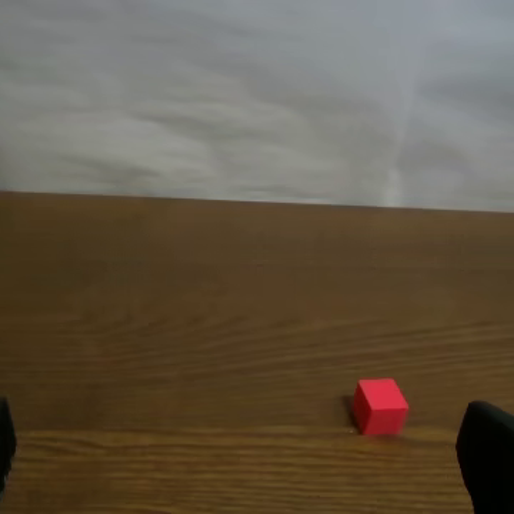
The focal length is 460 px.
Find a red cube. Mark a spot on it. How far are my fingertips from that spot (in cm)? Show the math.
Where the fingertips would meet: pixel (230, 429), depth ≈ 9.6 cm
Red cube: pixel (380, 406), depth ≈ 30.0 cm
Ahead = object depth − fingertip depth = 30.0 − 9.6 = 20.4 cm
Right of the fingertips ≈ 9.8 cm
Down from the fingertips ≈ 6.1 cm
Distance = √(ahead² + right² + down²) = √(20.4² + 9.8² + 6.1²) = 23.4 cm
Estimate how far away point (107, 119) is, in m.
0.58
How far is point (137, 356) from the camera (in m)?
0.36
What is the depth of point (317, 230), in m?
0.58
